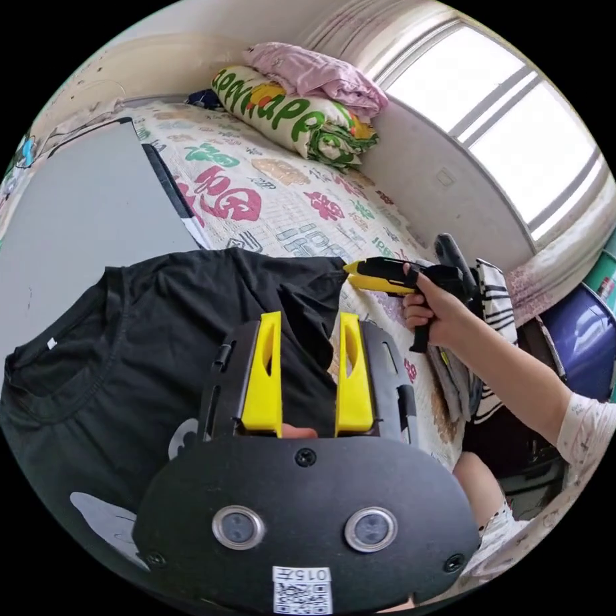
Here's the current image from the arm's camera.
> i need the depth for the spot at 363,174
[a] 198.9 cm [b] 367.2 cm [c] 58.4 cm [d] 107.8 cm
[d] 107.8 cm
> For this image, is the camera closer to the spot at 405,172 or not, when compared with the spot at 270,265?
[a] Yes [b] No
[b] No
> Please report the distance between the lens and the spot at 385,211.
[a] 181.6 cm [b] 85.4 cm [c] 18.9 cm [d] 40.2 cm
[b] 85.4 cm
> What's the range from the camera to the spot at 260,148?
[a] 36.3 cm [b] 55.6 cm [c] 85.0 cm
[b] 55.6 cm
> From where this photo was taken, how far away is the spot at 393,459?
[a] 4.3 cm [b] 7.1 cm [c] 11.6 cm [d] 2.6 cm
[a] 4.3 cm
